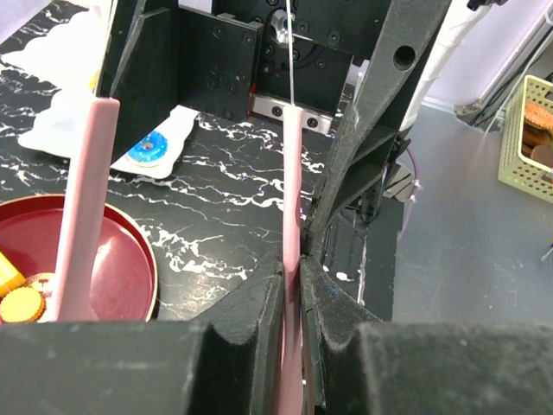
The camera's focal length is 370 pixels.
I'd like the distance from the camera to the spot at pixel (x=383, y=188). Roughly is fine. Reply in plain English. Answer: The depth is 672 mm.
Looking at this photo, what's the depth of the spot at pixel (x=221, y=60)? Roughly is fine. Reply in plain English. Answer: I'd say 185 mm.
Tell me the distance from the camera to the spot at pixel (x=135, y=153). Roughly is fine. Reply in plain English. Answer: It's roughly 626 mm from the lens.
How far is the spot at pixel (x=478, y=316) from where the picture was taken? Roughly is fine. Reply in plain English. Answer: The spot at pixel (x=478, y=316) sits about 576 mm away.
